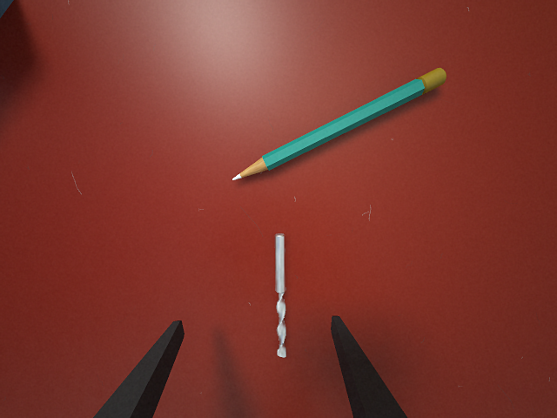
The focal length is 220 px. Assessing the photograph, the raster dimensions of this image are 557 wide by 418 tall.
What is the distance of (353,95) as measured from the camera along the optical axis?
0.393 ft

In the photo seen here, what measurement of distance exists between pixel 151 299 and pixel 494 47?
23.7cm

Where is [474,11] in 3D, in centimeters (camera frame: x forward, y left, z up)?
(11.3, -10.0, 10.0)

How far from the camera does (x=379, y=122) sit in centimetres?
12.1

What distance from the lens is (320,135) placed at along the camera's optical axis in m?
0.115

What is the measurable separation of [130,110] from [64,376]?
0.178 m

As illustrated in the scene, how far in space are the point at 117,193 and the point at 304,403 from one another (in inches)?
6.98

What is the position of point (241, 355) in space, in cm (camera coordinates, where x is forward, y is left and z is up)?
(14.3, 2.4, -9.4)

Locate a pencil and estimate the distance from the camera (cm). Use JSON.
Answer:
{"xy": [347, 122], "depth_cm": 11.4}

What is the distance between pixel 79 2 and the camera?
116 millimetres

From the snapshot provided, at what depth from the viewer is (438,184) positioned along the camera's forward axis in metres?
0.125

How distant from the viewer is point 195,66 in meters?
0.119

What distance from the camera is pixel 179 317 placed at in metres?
0.140

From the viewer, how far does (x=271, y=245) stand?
13.2 cm

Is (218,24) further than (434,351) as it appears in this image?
No

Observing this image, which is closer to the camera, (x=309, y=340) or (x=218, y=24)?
(x=218, y=24)

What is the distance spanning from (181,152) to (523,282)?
21.4cm
